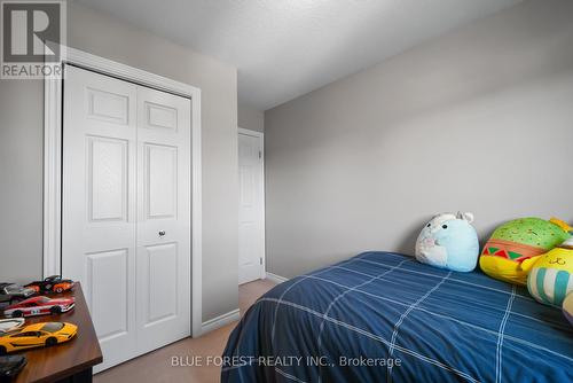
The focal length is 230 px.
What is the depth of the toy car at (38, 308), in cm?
84.8
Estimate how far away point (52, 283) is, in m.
1.07
